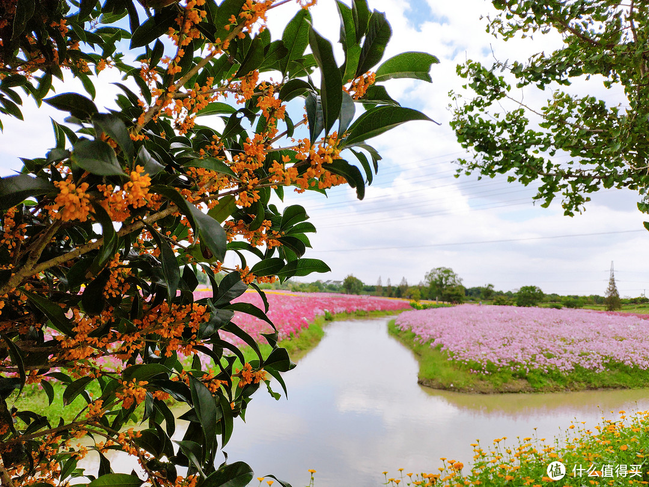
The brown branch at (x=184, y=80) appears at a camera distance of 45 centimeters.
The camera is separated from the dark green leaf at (x=327, y=79) by 42 centimeters.
Comparing how far the point at (x=101, y=205) and the point at (x=278, y=58) are from the camera, the nearer is the point at (x=101, y=205).
The distance from the camera to the point at (x=5, y=199) is 41 centimeters.
The distance from the camera to the point at (x=393, y=68) is 47 centimeters.
Taking depth into account, the dark green leaf at (x=327, y=79) and the brown branch at (x=184, y=80) are 15 centimeters apart.
